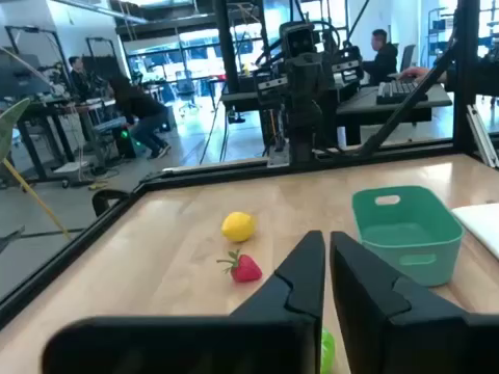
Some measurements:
Would the yellow lemon at (238,226) make it through a 2 cm-wide passage? (Y/N)
N
I'm trying to figure out if the yellow lemon at (238,226) or the red strawberry at (245,270) is closer to the camera. Which?
The red strawberry
